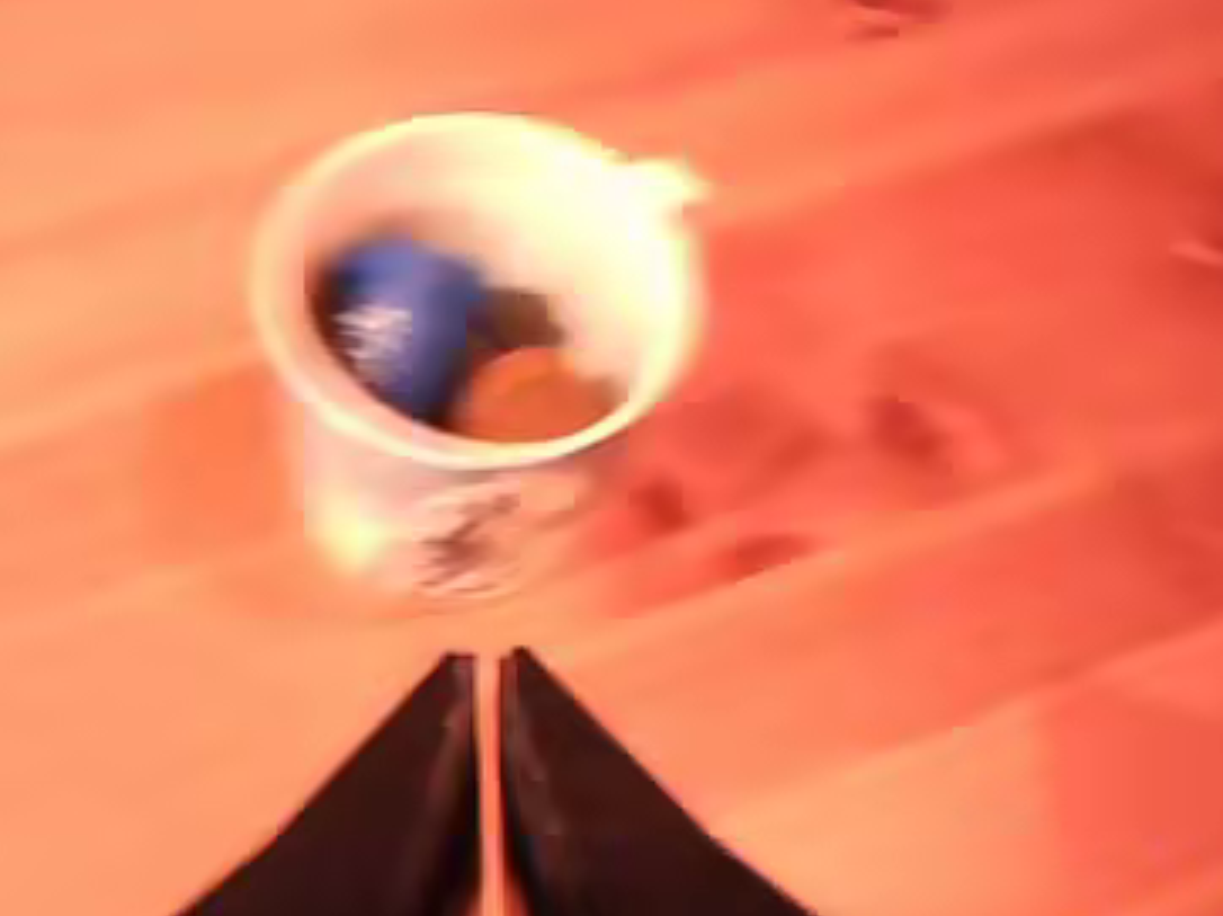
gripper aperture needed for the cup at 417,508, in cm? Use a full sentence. Width-wise, the cup at 417,508 comes in at 8.0 centimetres.
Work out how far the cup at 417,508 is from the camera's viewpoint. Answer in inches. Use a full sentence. The camera is separated from the cup at 417,508 by 11.7 inches.
